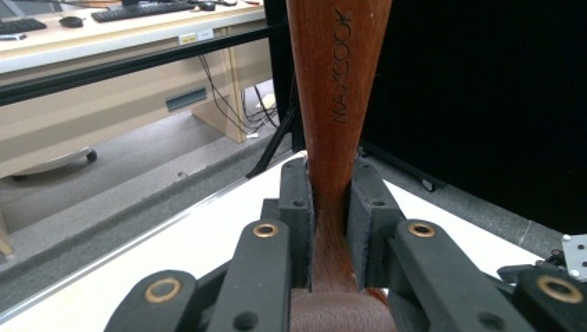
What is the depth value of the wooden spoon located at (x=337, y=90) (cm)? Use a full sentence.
The camera is separated from the wooden spoon located at (x=337, y=90) by 7.2 centimetres.
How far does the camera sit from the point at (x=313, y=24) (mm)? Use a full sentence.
The point at (x=313, y=24) lies at roughly 63 millimetres from the camera.
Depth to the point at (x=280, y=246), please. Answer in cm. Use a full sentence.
The point at (x=280, y=246) sits 6.6 centimetres from the camera.
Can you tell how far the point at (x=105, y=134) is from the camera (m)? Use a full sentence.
In camera coordinates, the point at (x=105, y=134) has a depth of 1.044 metres.
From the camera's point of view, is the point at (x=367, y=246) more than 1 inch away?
Yes
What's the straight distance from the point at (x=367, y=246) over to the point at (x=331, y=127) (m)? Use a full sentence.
As the crow flies, the point at (x=367, y=246) to the point at (x=331, y=127) is 0.033 metres.
